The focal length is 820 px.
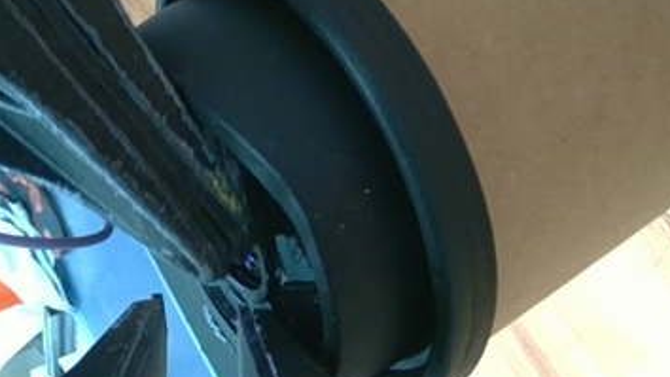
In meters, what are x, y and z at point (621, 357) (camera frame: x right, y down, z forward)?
(0.075, 0.045, 0.229)

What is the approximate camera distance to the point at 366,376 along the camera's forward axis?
0.13 metres

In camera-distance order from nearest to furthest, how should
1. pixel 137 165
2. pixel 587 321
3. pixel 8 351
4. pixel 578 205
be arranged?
1. pixel 137 165
2. pixel 578 205
3. pixel 587 321
4. pixel 8 351

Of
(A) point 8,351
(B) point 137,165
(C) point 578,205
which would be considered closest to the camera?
(B) point 137,165

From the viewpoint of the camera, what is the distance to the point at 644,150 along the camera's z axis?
14.3cm

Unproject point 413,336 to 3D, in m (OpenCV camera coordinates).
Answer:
(0.011, 0.023, 0.126)

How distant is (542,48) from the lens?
128 mm

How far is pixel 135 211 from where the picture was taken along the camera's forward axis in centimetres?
11.6

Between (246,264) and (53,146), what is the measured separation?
1.38 inches

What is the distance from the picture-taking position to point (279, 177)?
0.11 m

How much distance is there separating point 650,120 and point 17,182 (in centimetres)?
81.2

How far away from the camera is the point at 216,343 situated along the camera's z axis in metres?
0.50

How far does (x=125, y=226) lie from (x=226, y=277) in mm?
18

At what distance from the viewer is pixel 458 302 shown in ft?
0.38

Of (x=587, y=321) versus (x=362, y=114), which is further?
(x=587, y=321)

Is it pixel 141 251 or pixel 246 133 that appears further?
pixel 141 251

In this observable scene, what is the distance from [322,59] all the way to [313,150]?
1.4cm

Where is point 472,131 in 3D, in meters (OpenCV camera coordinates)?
(0.018, -0.008, 0.116)

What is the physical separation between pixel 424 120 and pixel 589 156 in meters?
0.03

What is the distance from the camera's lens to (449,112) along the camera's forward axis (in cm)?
11.4

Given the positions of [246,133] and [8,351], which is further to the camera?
[8,351]

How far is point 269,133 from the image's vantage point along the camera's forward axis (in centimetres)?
11.3
